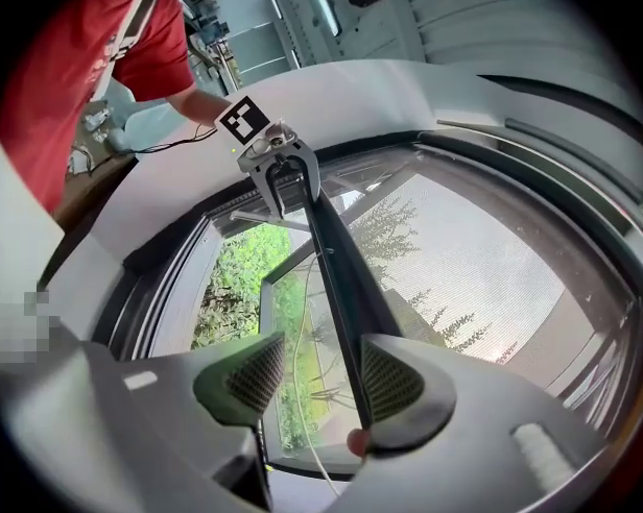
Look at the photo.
between pixel column 284, row 315 and pixel column 221, row 208 which is further from camera
Reply in plain English. Answer: Of pixel column 284, row 315 and pixel column 221, row 208, the one with the larger depth is pixel column 284, row 315.
How far is pixel column 288, row 185 from me, looking through this camera? (in millimetres) Reply in plain English. Answer: The estimated depth of pixel column 288, row 185 from the camera is 439 mm.
depth from camera for pixel column 421, row 151
(in millimetres) Reply in plain English. Answer: From the look of it, pixel column 421, row 151 is 409 mm from the camera.
Could you work out the distance between pixel column 421, row 151 and pixel column 284, row 315? (in millimetres) Reply in plain English. Answer: In the real scene, pixel column 421, row 151 and pixel column 284, row 315 are separated by 727 mm, point to point.
